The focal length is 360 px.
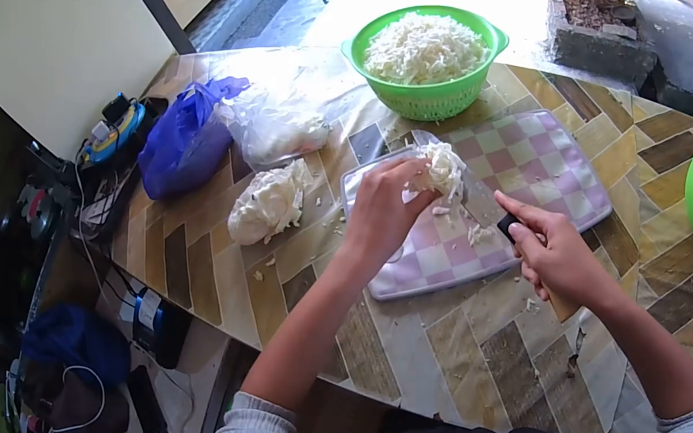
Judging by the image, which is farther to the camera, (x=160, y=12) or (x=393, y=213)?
(x=160, y=12)

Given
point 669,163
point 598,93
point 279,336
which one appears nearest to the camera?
point 279,336

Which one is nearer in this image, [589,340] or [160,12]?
[589,340]

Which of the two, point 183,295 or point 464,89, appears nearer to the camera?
point 464,89

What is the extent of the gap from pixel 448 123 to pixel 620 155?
0.29 meters

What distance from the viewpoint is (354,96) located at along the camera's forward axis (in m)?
0.63

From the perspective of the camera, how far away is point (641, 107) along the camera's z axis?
0.46m

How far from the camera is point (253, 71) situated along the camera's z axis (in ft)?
2.44

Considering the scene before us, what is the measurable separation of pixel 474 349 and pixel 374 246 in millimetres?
182

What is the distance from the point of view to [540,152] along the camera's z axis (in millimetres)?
456

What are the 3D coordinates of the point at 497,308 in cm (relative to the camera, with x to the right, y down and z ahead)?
(18.1, 11.2, 39.3)

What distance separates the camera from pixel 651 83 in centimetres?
166.6

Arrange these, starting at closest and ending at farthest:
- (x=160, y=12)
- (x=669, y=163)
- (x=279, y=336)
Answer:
1. (x=279, y=336)
2. (x=669, y=163)
3. (x=160, y=12)

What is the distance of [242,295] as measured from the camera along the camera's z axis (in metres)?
0.50

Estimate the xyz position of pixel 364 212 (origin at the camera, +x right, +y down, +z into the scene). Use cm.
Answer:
(1.7, -0.4, 34.4)

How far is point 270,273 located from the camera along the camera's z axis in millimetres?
503

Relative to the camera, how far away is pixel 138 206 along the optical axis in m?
0.67

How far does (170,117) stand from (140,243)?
272 mm

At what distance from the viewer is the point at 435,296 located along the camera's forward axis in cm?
42.4

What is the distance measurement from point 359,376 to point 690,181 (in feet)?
1.74

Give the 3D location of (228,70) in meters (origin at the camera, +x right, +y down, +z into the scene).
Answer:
(-0.299, -0.358, 0.792)

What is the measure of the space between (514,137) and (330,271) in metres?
0.34

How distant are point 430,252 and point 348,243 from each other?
14.2 centimetres
